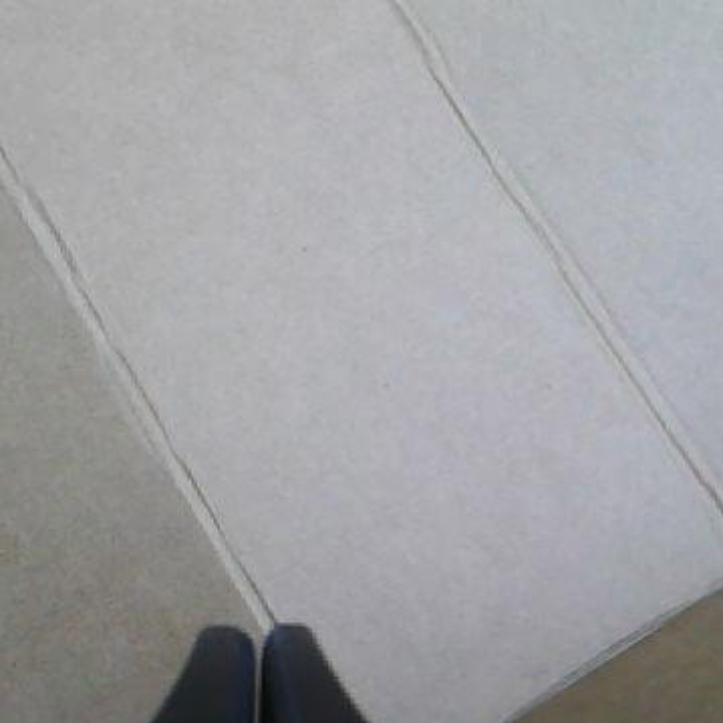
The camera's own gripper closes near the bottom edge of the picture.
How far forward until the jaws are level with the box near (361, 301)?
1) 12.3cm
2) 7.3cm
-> 1) 12.3cm
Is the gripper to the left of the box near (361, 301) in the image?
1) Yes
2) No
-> 1) Yes
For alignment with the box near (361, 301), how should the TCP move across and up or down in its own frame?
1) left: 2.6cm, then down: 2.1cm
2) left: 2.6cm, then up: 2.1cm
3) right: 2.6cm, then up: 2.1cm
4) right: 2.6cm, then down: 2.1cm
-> 3) right: 2.6cm, then up: 2.1cm
